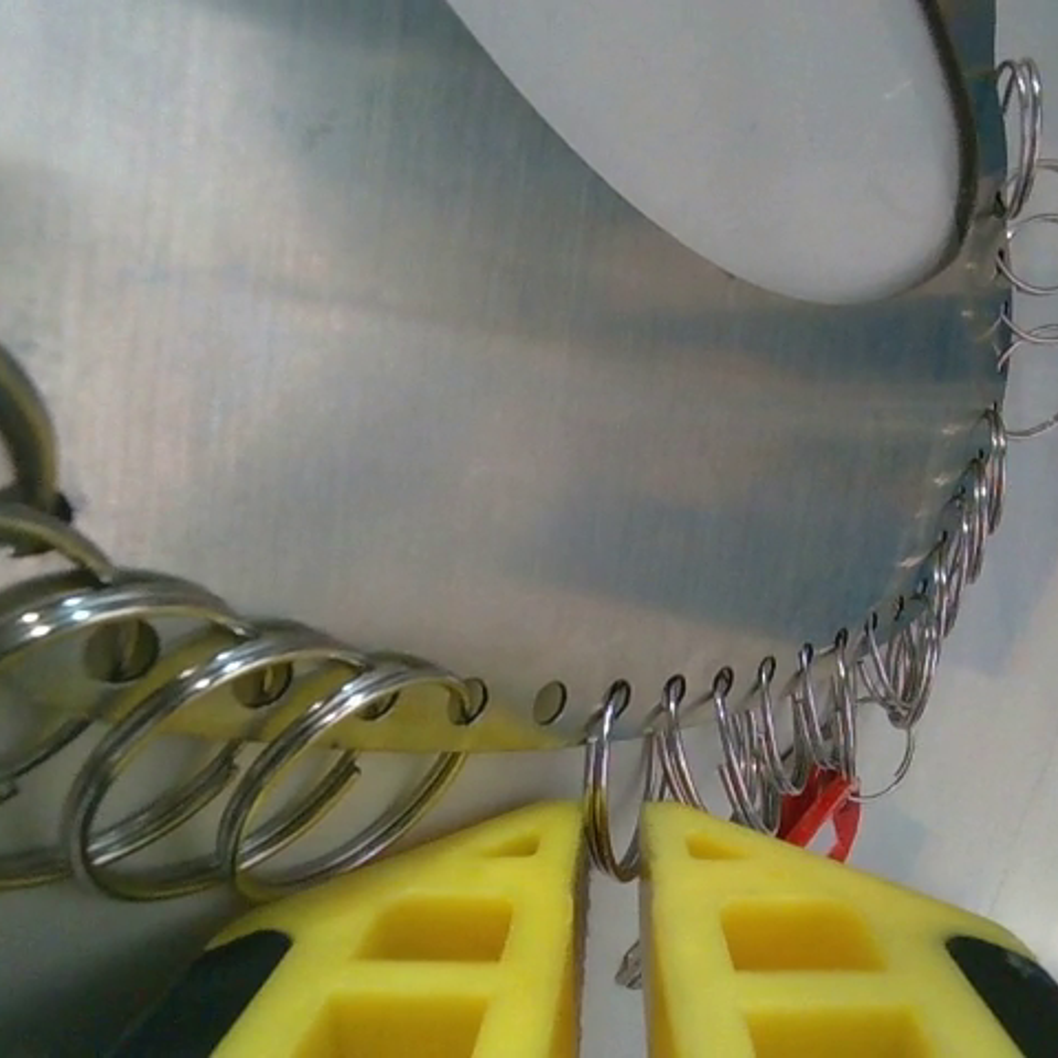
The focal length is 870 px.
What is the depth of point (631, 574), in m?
0.094
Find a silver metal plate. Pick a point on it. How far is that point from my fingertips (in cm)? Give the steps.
Where the fingertips would meet: at (614, 838), depth: about 9.4 cm
Silver metal plate: at (382, 380), depth: about 6.7 cm
Forward = object depth - fingertip depth = 6.7 - 9.4 = -2.7 cm
Right of the fingertips: about -1.8 cm
Down from the fingertips: about -4.5 cm
Total distance = sqrt(forward^2 + right^2 + down^2) = sqrt((-2.7)^2 + (-1.8)^2 + (-4.5)^2) = 5.5 cm
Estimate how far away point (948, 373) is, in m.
0.140
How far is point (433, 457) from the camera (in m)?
0.073
